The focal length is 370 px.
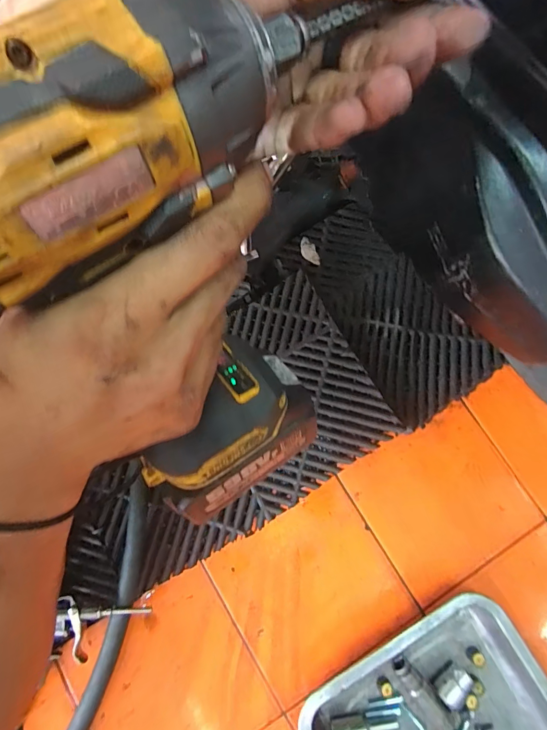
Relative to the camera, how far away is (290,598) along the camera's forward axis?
0.473 meters

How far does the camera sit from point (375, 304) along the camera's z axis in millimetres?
537

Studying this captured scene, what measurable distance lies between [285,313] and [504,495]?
365mm

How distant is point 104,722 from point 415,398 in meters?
0.532

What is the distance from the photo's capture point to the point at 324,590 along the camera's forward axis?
1.562ft

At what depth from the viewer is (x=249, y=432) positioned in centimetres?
21.4

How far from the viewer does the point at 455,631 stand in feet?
1.526

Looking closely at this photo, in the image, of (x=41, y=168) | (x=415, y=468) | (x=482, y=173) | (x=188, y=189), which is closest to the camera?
(x=41, y=168)

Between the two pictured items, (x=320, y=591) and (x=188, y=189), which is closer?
(x=188, y=189)

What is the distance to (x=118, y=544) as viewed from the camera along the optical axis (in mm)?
452

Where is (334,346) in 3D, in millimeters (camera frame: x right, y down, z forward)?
(78, -27, 504)

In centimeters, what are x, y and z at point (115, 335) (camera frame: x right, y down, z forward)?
(-4.9, -0.9, 11.0)

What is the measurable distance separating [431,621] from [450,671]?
75 millimetres

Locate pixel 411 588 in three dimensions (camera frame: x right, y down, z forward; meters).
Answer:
(0.165, 0.271, 0.485)

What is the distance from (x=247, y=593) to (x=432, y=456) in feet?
0.960

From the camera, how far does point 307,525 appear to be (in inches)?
19.08

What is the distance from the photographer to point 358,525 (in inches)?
19.21

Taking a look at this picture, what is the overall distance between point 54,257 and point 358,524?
1.583ft

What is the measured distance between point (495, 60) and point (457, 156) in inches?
1.58

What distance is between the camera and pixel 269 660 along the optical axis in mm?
453

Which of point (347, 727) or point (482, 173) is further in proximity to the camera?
point (347, 727)

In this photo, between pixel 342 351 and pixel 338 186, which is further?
pixel 338 186

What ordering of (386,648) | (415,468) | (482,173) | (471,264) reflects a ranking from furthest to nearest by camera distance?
(415,468)
(386,648)
(471,264)
(482,173)
